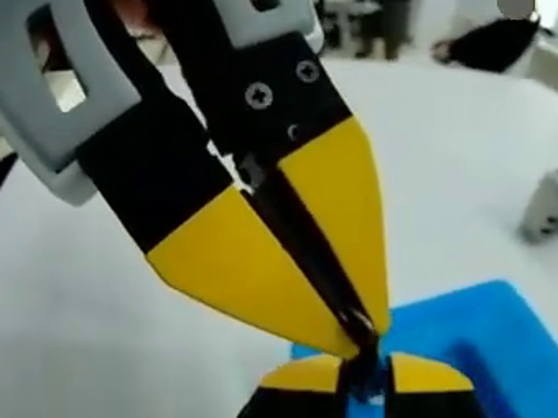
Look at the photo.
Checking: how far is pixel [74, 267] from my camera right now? 0.232 m from the camera.
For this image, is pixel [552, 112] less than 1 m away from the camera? Yes.
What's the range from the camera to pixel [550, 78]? About 2.138 m.
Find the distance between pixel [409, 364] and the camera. Pixel [409, 364] sits about 0.087 m away.
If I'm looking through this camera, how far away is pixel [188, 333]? Roughly 0.201 m from the viewpoint.
